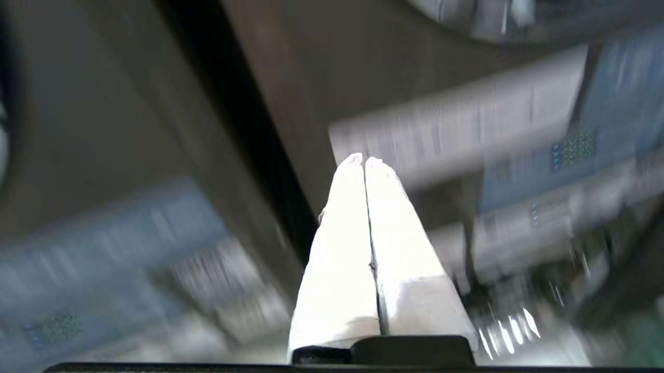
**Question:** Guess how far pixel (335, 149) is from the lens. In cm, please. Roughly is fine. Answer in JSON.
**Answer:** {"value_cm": 37}

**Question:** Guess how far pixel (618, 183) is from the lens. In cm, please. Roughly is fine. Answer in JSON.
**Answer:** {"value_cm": 55}

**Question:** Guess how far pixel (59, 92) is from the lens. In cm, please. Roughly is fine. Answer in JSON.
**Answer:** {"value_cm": 27}

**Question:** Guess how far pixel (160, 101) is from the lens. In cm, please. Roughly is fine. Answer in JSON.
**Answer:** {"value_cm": 30}

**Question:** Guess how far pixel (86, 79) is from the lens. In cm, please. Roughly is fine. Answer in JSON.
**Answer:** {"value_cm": 27}

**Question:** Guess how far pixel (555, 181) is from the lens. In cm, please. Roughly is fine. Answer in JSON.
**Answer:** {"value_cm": 49}

